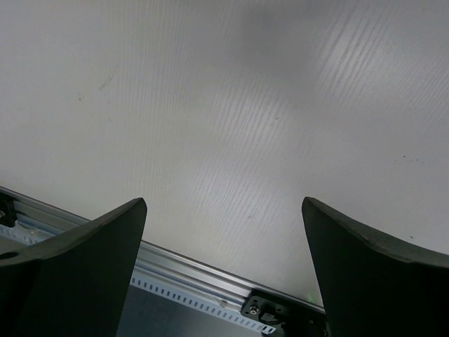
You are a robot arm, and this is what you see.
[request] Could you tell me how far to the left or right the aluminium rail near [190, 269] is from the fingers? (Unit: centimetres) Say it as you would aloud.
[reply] Left: five centimetres
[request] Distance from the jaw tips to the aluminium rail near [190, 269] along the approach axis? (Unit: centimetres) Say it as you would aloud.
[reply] Eight centimetres
